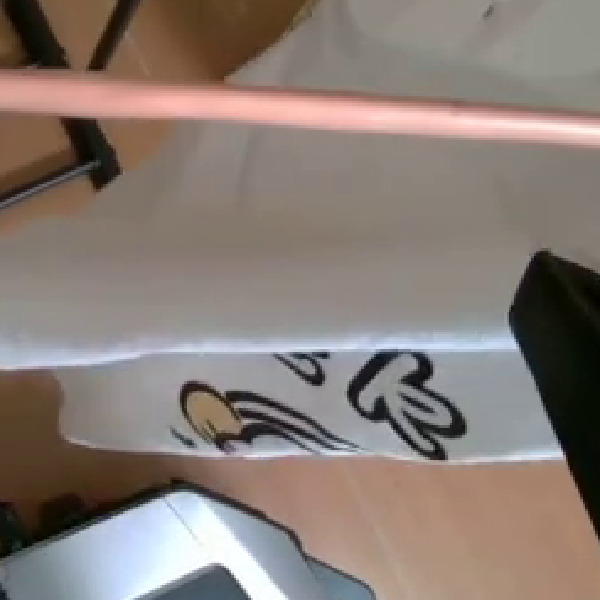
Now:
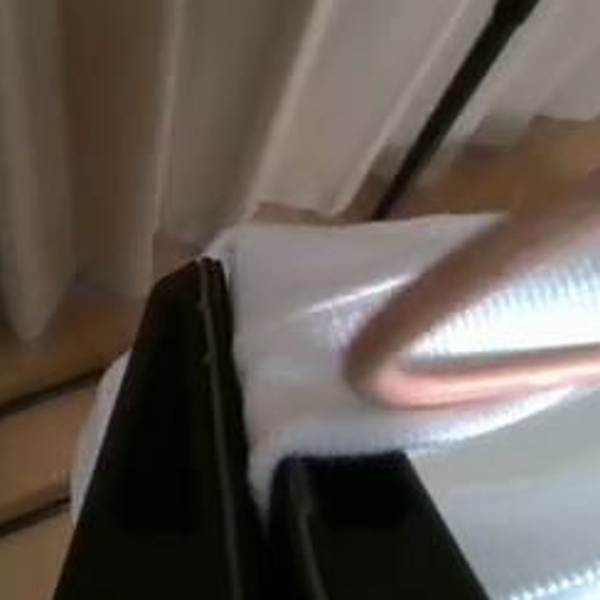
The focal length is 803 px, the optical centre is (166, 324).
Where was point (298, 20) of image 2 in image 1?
out of view
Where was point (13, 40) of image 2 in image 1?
out of view
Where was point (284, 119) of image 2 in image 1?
out of view
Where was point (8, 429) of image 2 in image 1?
out of view
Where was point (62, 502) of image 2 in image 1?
out of view
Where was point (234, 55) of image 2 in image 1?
out of view
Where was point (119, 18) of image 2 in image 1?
out of view
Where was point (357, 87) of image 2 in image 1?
out of view
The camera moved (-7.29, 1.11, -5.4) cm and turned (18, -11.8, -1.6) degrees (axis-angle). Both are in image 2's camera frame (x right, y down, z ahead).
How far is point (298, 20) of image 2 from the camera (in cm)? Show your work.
Same point in image 1: out of view, so can't triangulate
Estimated depth ≈ 81.7 cm
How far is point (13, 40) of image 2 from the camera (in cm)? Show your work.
Same point in image 1: out of view, so can't triangulate
Estimated depth ≈ 68.0 cm
